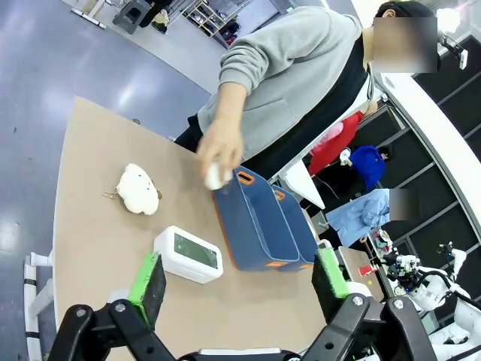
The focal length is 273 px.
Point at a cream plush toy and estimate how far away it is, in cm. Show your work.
Position in the image: (138, 189)
Endpoints: (124, 172), (152, 214)
Span in pixels = sqrt((152 - 124)**2 + (214 - 172)**2) = 50 px
Physical span ~ 9.3 cm
Distance from the camera = focal length * physical span / span in pixels = 273 * 9.3 / 50 = 50.8 cm
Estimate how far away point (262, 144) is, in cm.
84.7
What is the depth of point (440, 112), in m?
3.25
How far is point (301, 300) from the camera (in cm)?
79.2
